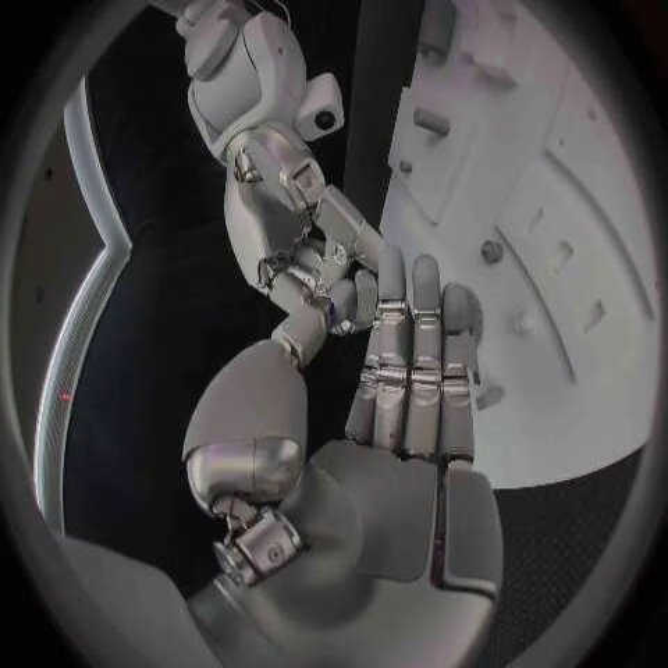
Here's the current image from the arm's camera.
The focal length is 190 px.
Query: Depth to the spot at (376, 188), please. (in mm) Leave out the unit.
Result: 338
Query: what depth is the spot at (192, 249) at
(in mm) Leave out the unit.
Result: 1023
Query: how about the spot at (486, 234), is it farther than 70 millimeters from the camera
Answer yes or no.
Result: yes
Query: Compute the norm of the vector from the spot at (441, 221) to the spot at (192, 249). (in mm) Leave out the unit.
Result: 1429
Query: depth of the spot at (192, 226) relative to the spot at (441, 221), how much more
(in mm) Leave out the unit.
Result: 971
Query: Do you think the spot at (350, 187) or the spot at (408, 203) is closer to the camera?
Result: spot at (408, 203)
